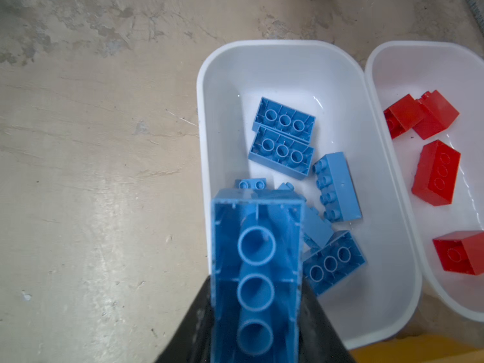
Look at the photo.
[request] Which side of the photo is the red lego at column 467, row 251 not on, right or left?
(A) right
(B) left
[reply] (B) left
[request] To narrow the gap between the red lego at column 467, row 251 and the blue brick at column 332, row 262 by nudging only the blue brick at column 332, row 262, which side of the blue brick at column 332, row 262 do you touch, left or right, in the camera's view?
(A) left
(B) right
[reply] (A) left
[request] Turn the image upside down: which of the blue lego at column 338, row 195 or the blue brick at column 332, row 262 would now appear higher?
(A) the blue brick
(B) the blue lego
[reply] (A) the blue brick
